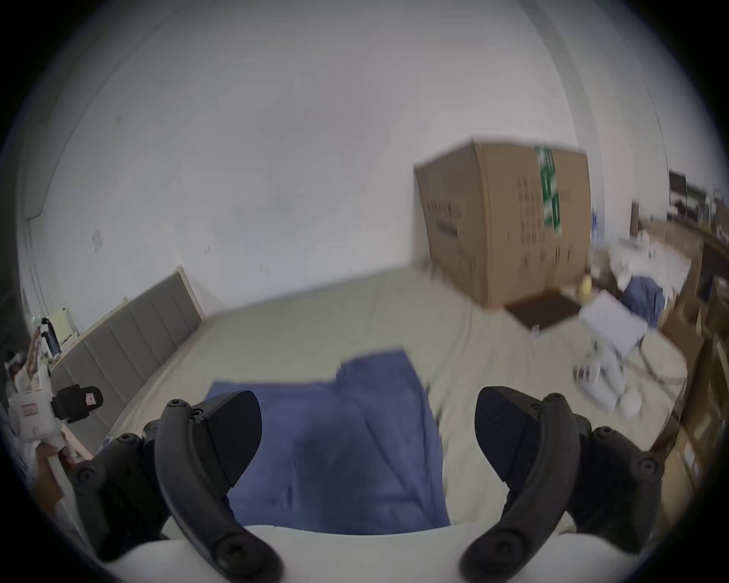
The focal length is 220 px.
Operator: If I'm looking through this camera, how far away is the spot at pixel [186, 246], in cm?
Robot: 105.6 cm
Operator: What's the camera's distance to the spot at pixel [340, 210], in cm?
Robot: 106.5 cm
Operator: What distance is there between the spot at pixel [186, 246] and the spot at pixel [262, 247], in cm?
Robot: 55.8 cm
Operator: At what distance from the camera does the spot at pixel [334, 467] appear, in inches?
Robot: 12.2 in
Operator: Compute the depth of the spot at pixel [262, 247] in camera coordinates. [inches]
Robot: 43.6 in
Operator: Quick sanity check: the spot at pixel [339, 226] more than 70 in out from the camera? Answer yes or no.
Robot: No
